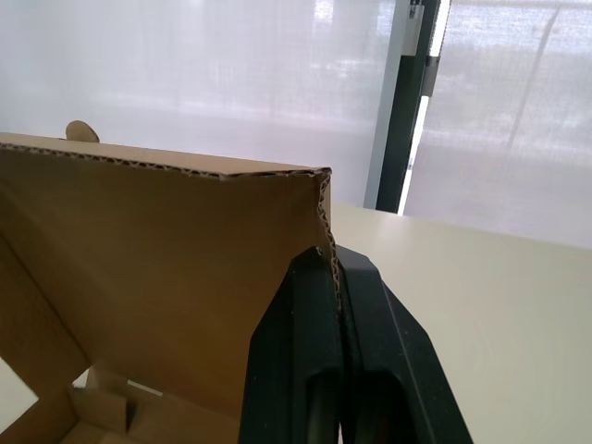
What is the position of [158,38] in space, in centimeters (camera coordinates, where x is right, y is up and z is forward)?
(-29.2, 39.3, 76.4)

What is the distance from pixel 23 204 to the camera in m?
0.16

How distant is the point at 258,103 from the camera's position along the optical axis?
29.93 inches

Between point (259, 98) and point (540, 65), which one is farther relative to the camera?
point (259, 98)

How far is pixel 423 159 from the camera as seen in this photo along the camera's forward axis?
710 mm

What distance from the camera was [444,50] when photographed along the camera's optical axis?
0.61m

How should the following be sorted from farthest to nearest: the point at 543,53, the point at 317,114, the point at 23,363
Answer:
1. the point at 317,114
2. the point at 543,53
3. the point at 23,363

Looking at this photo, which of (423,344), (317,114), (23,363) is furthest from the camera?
(317,114)

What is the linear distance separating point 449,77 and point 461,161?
15.8 centimetres

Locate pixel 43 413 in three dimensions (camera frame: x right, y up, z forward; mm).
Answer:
(-160, -120, 228)

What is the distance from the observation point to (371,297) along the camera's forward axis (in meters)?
0.07

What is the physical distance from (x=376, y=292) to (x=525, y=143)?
711 millimetres

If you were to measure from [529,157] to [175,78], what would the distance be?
732 mm

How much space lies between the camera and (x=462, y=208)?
73.1cm

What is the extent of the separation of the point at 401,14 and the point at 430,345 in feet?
2.19

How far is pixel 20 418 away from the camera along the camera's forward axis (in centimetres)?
21.7

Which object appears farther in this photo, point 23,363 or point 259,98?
point 259,98

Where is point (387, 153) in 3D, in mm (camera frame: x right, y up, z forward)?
(181, 139, 718)

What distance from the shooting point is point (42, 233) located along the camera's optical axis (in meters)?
0.17

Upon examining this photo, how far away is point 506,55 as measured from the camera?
589mm

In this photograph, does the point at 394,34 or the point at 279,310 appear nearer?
the point at 279,310

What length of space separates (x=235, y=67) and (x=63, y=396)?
0.67 metres

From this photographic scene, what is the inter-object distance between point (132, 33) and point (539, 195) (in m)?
0.89
